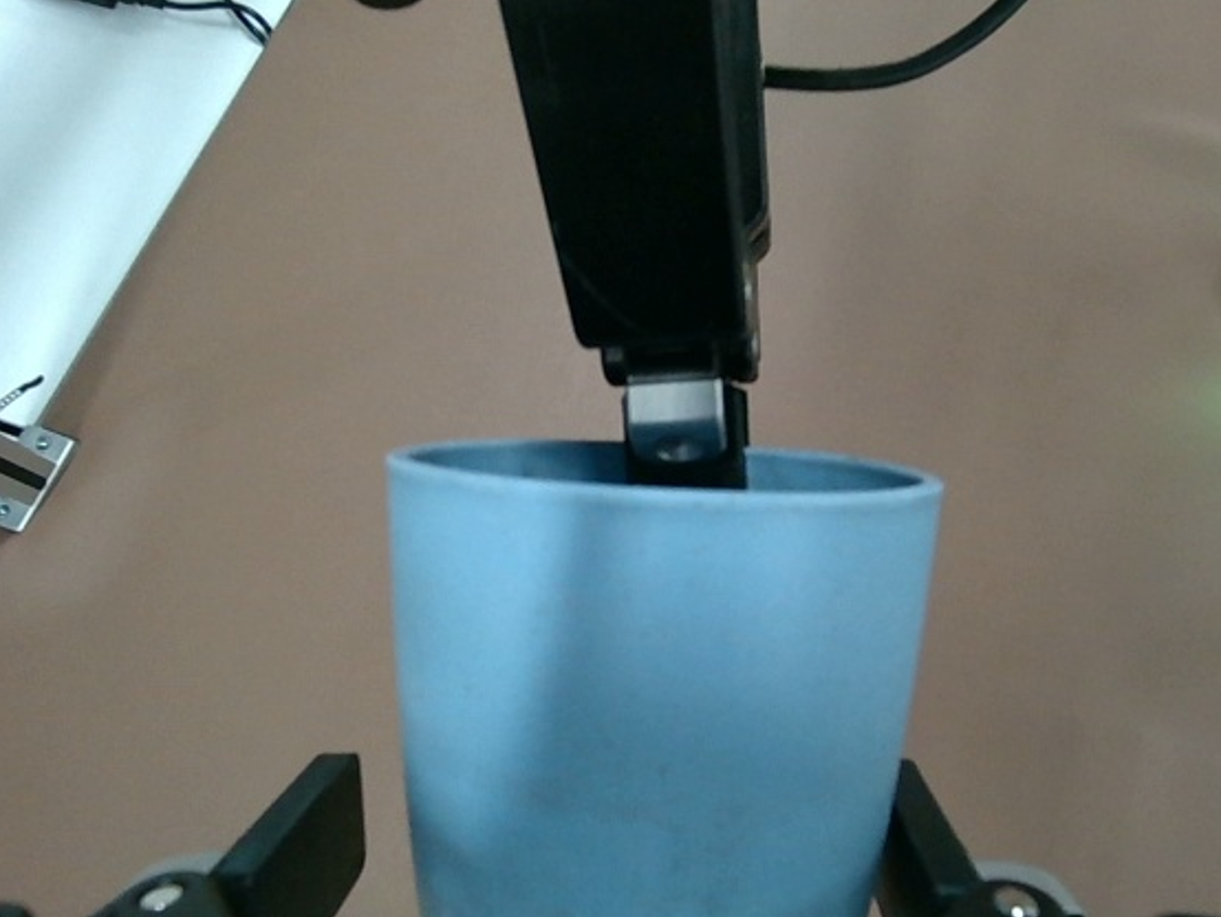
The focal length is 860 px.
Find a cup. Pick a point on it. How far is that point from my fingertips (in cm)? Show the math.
Where the fingertips would meet: at (612, 808), depth ≈ 16.4 cm
Cup: at (655, 680), depth ≈ 9.8 cm
Forward = object depth - fingertip depth = 9.8 - 16.4 = -6.6 cm
Right of the fingertips ≈ 0.9 cm
Down from the fingertips ≈ -4.0 cm
Distance = sqrt(forward^2 + right^2 + down^2) = sqrt((-6.6)^2 + 0.9^2 + (-4.0)^2) = 7.8 cm
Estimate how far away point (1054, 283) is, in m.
0.77
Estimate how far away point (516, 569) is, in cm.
9.7
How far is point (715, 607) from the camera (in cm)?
9.7
